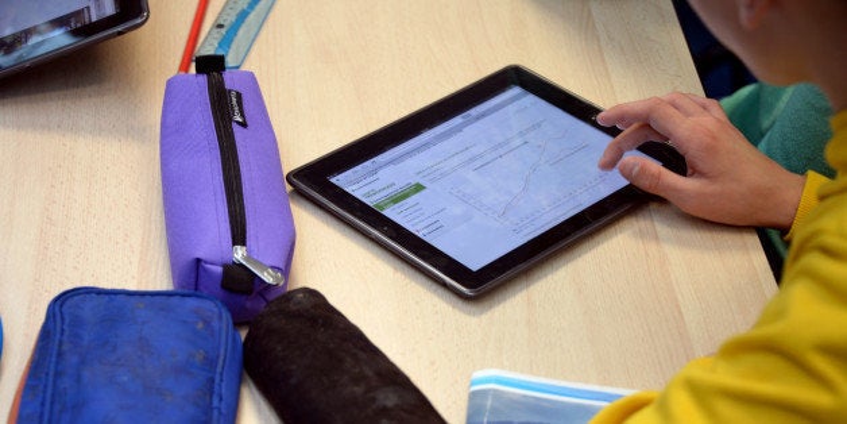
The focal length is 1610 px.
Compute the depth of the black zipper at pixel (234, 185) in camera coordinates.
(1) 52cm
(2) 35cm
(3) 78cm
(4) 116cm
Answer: 4
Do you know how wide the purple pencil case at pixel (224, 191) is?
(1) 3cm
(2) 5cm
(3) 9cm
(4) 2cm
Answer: 3
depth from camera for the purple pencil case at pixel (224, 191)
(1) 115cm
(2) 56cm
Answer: 1
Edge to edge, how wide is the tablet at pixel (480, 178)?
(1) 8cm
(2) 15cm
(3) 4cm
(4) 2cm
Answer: 2
